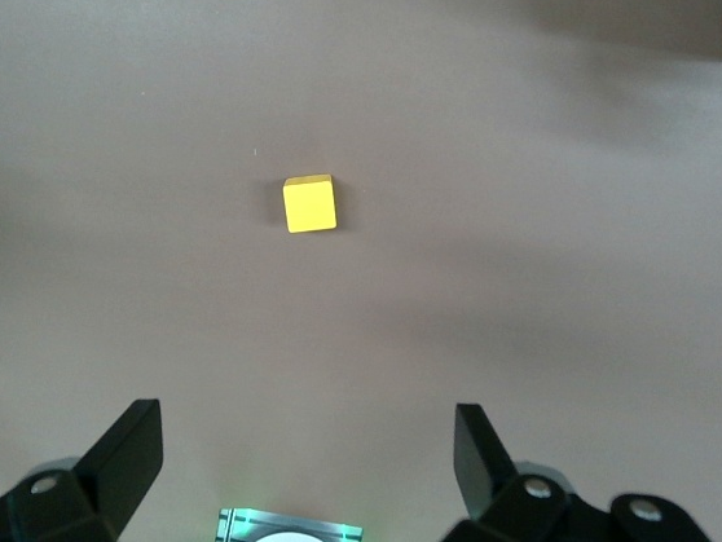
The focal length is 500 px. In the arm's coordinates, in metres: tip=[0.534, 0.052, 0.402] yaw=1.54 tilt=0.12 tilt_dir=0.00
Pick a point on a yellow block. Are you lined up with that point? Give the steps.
Yellow block: at (309, 193)
Where the gripper would land: (330, 209)
Gap right in the picture ≈ -0.021 m
Gap up in the picture ≈ 0.017 m
Picture right, in the arm's axes = (cos(yaw), sin(yaw)) = (cos(1.54), sin(1.54)) = (0.031, 1.000)
Picture up, in the arm's axes = (-sin(yaw), cos(yaw)) = (-1.000, 0.031)
Move = gap right × picture right + gap up × picture up = -0.021 × (0.031, 1.000) + 0.017 × (-1.000, 0.031) = (-0.018, -0.020) m
Target = tip + move = (0.534, 0.052) + (-0.018, -0.020) = (0.516, 0.032) m
Length of the move = √((-0.018)² + (-0.020)²) = 0.027 m
Lined up (within 0.02 m)? 0.027 ≥ 0.02, so no
